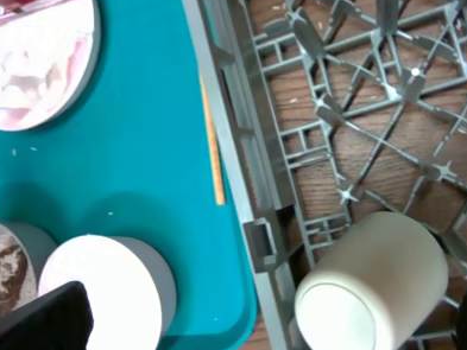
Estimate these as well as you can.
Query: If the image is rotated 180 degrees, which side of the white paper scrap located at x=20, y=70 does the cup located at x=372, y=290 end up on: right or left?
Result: left
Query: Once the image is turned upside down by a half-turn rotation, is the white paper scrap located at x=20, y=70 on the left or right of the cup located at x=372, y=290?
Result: right
